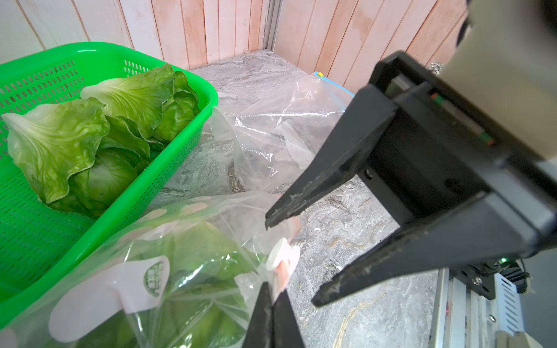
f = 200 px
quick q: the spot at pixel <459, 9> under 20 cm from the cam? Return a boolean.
False

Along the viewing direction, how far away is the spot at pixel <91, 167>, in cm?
22.5 cm

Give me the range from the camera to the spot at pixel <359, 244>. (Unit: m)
0.344 m

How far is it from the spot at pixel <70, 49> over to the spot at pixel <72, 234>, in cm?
27.3 cm

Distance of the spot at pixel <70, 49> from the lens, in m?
0.314 m

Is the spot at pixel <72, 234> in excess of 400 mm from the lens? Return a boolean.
False

